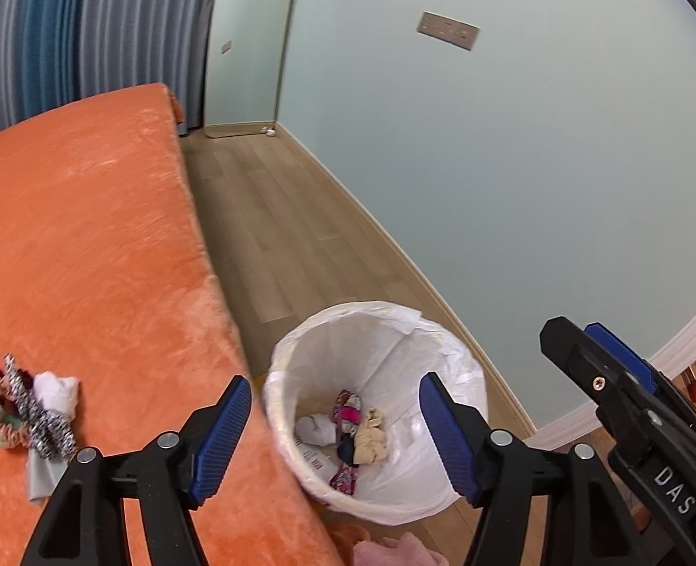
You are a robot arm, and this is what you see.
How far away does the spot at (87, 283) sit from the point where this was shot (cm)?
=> Along the camera's viewing axis, the spot at (87, 283) is 31 centimetres out.
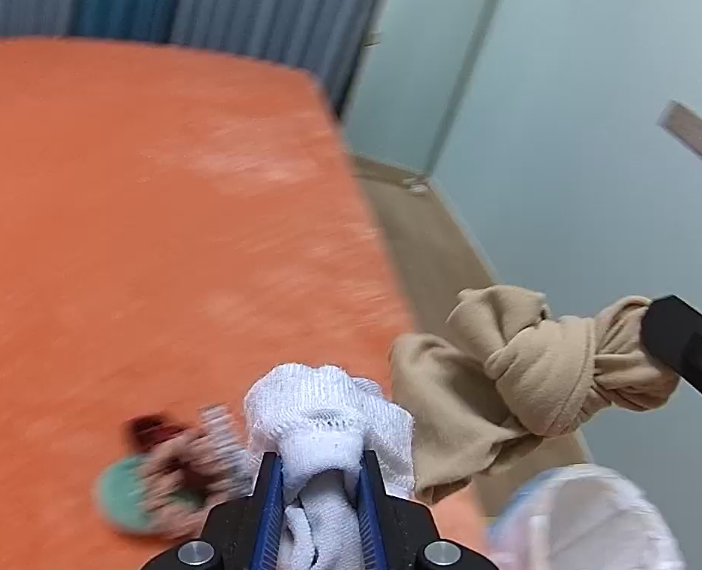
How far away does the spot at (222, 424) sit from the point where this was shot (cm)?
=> Along the camera's viewing axis, the spot at (222, 424) is 31 centimetres out.
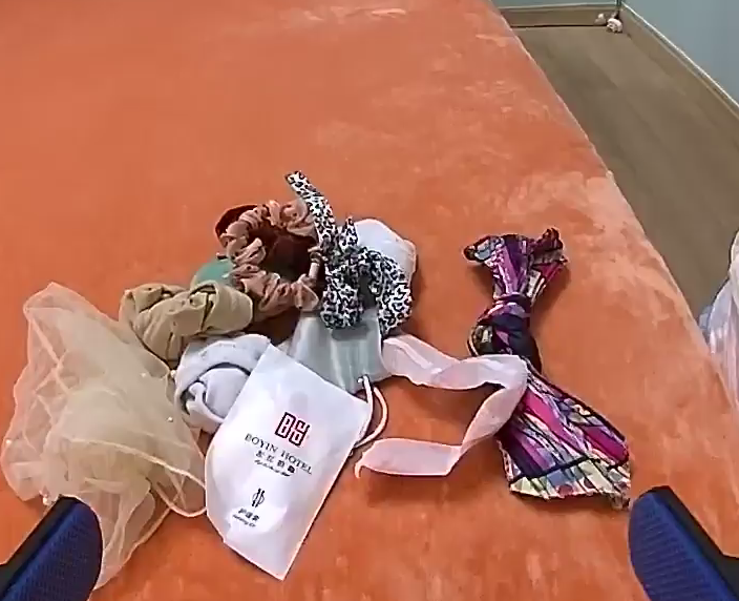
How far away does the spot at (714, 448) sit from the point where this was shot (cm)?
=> Along the camera's viewing axis, the spot at (714, 448) is 33 centimetres out.
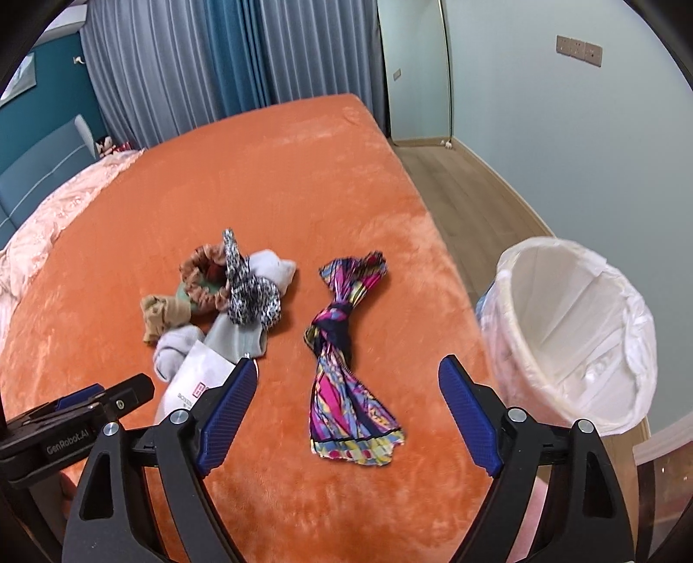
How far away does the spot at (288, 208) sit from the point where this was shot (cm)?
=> Along the camera's viewing axis, the spot at (288, 208) is 42 centimetres out.
